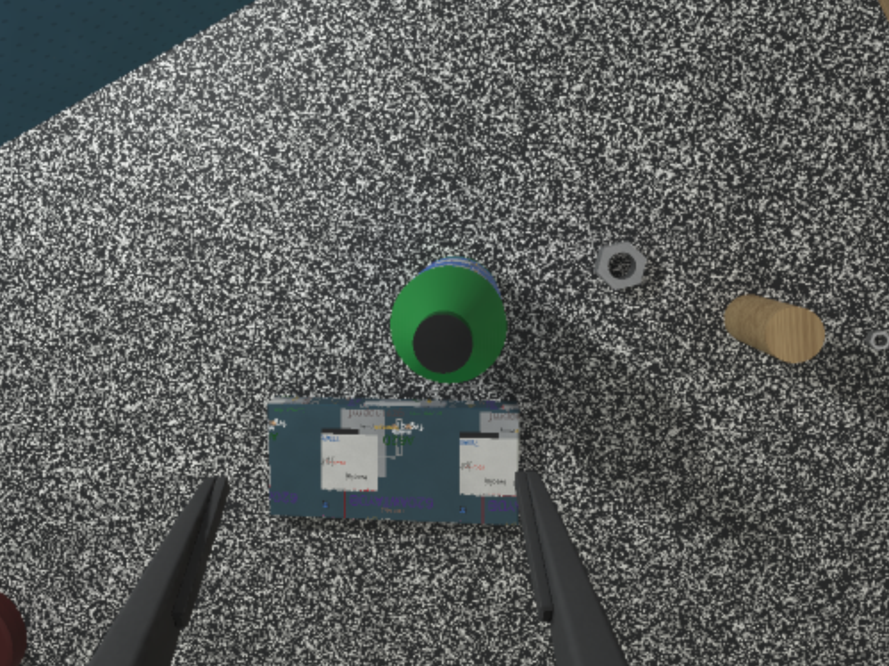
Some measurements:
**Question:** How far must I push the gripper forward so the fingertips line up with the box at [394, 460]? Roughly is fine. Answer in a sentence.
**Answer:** For the fingertips to be even with the box, the arm must advance 263 mm.

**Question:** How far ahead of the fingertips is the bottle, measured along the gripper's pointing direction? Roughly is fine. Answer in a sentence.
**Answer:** The gripper's remaining advance to be level with the bottle is 166 mm.

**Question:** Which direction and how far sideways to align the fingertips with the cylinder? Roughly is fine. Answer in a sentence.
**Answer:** Measured left/right from the fingertips, the cylinder sits 243 mm to the right.

